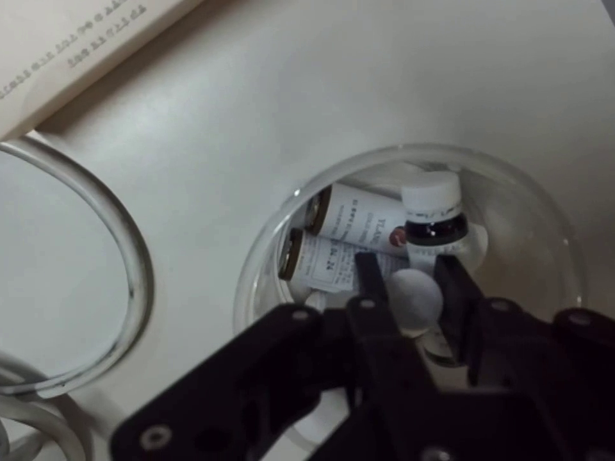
* **pixel of the bottle:** (415, 299)
* **straight-line distance the spot at (588, 35) to the spot at (551, 371):** 0.173 m
* **closer one (the spot at (25, 255), the spot at (37, 33)):** the spot at (37, 33)
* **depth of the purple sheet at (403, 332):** not in the image
